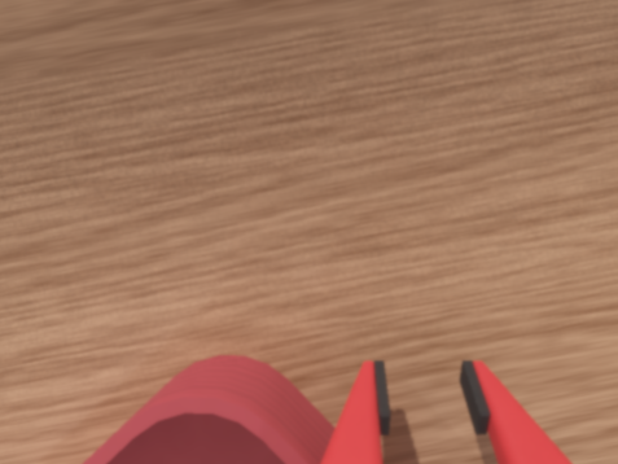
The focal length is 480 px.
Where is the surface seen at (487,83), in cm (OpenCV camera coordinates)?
(4.6, -3.8, 12.0)

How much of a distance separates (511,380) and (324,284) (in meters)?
0.054

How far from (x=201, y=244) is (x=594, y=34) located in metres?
0.114

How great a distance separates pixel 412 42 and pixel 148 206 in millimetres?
79

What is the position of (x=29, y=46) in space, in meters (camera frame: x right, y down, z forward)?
(-0.070, -0.047, 0.127)

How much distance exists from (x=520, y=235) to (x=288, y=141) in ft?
0.211

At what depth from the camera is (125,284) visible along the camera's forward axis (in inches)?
5.01

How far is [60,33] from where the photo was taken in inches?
4.98

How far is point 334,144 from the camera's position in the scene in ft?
0.404

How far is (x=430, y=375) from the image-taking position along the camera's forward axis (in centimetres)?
12.3

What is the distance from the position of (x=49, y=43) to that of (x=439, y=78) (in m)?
0.099

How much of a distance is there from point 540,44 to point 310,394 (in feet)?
0.352

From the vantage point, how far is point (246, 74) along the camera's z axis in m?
0.124

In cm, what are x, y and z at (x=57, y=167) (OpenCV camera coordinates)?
(-6.4, -1.6, 12.7)

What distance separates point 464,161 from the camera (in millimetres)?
121

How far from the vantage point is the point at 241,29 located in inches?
4.87

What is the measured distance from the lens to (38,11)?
0.127m

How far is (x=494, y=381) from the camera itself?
104mm
